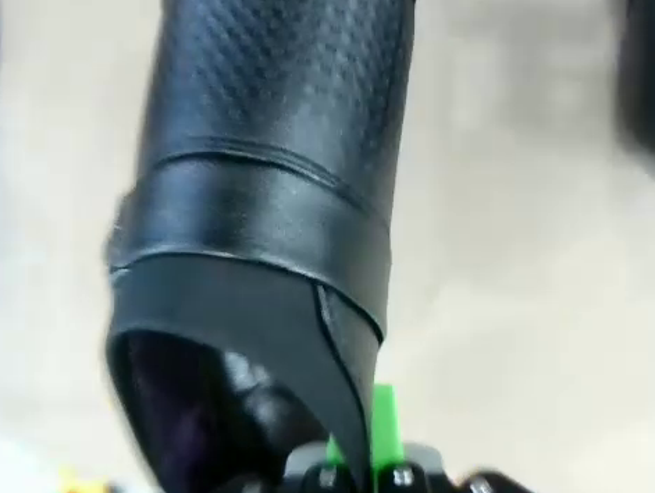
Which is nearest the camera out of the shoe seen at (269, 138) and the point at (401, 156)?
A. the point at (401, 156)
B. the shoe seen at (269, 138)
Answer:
B.
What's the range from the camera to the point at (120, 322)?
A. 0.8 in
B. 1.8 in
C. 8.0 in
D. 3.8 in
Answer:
D.
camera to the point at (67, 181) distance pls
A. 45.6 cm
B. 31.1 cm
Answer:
B.
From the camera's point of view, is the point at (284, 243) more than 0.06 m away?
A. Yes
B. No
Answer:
A.
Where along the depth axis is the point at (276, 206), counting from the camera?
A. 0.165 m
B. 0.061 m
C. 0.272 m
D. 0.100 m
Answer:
D.
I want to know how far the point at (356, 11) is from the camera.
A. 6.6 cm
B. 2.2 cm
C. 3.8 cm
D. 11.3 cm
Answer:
D.
